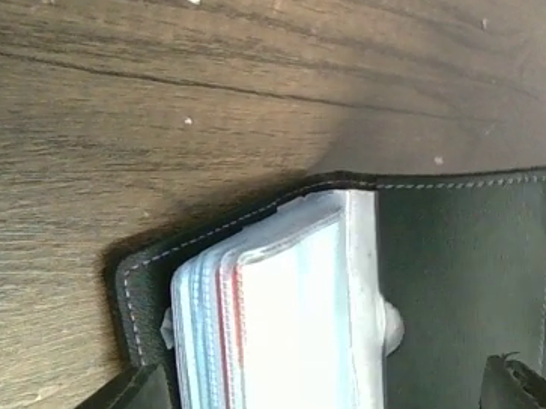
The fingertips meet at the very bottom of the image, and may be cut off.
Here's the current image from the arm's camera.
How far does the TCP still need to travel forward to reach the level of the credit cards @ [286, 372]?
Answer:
50 mm.
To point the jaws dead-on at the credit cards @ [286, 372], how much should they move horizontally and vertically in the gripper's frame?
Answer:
Move the gripper 10 mm to the left and 41 mm down.
